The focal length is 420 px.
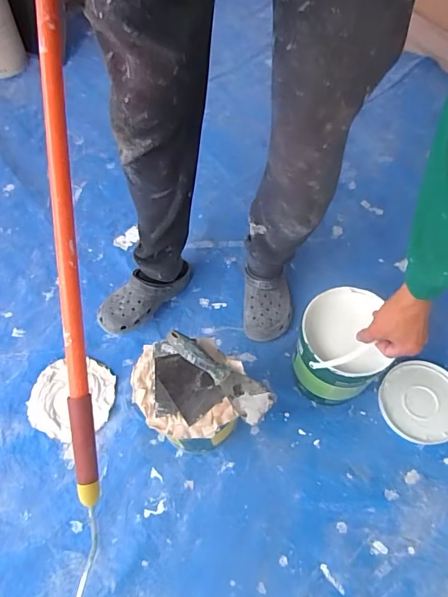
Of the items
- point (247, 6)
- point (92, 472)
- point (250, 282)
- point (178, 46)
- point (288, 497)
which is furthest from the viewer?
point (247, 6)

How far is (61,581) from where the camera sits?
72.8 cm

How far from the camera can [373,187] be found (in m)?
1.130

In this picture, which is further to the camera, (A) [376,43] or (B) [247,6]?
(B) [247,6]

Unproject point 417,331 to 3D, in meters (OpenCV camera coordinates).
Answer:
(0.258, 0.046, 0.567)

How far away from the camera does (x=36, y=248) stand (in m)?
1.077

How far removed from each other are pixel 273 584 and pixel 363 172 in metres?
0.976

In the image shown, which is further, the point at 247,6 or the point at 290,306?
the point at 247,6

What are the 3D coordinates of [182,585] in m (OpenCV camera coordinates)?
(-0.076, 0.518, 0.720)

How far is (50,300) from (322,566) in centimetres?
81.2

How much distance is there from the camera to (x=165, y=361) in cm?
69.6

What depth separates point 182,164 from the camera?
2.457 feet

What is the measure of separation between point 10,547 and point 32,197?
83.9cm

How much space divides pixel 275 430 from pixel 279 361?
5.99 inches

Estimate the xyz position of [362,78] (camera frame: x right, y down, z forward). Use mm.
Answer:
(154, -243, 497)

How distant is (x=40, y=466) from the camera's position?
827 millimetres

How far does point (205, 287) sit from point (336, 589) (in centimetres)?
66.3

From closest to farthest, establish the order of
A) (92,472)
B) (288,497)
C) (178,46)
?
(92,472)
(178,46)
(288,497)

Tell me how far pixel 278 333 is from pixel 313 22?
23.31 inches

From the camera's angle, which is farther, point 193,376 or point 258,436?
point 258,436

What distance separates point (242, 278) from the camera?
40.08 inches

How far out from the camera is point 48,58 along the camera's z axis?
430 mm

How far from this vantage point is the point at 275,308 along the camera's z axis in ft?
3.087
